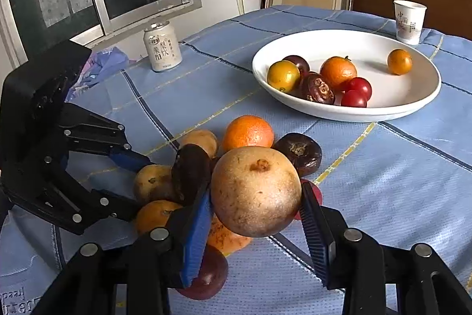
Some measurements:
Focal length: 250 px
1. If the red tomato @ (354, 98) were pushed toward the right edge of the photo, would it get horizontally farther from the round brown fruit @ (254, 189)?
yes
2. Someone meant to say 'the right one' of the red tomato @ (354, 98) and the orange @ (248, 130), as the camera sees them, but said 'the left one' by mistake. Which did they intend, the orange @ (248, 130) or the red tomato @ (354, 98)?
the red tomato
